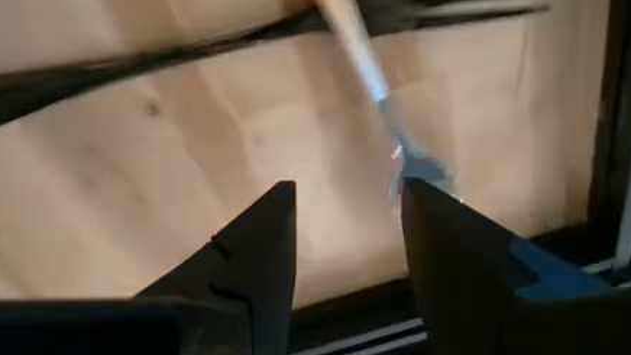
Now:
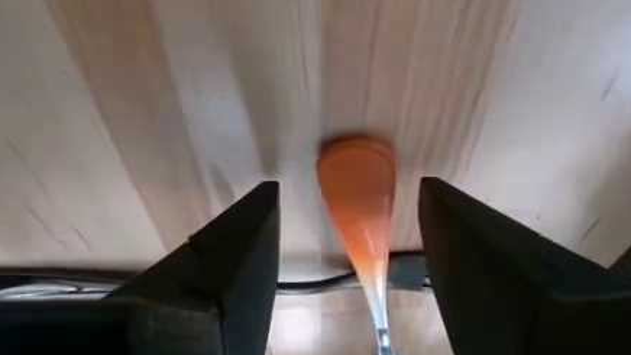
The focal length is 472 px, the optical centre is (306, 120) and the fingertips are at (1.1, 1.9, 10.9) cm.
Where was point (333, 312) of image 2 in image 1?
[329, 106]
